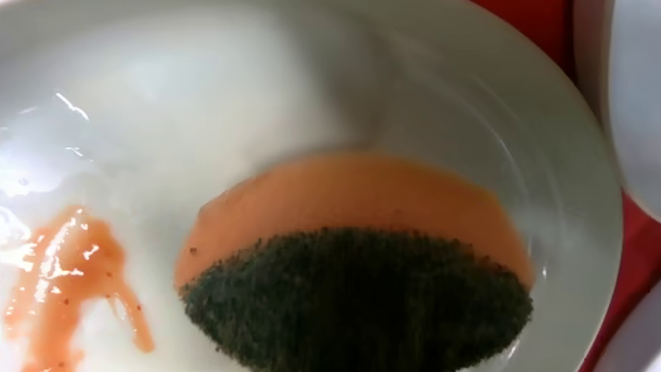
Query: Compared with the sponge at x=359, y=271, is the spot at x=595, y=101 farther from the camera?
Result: yep
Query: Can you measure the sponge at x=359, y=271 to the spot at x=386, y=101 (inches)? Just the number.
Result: 1.8
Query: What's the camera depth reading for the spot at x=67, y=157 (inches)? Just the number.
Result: 3.3
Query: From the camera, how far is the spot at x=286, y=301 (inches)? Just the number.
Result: 2.5
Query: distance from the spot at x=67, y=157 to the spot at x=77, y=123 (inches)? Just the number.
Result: 0.3
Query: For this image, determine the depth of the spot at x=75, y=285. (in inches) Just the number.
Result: 3.8
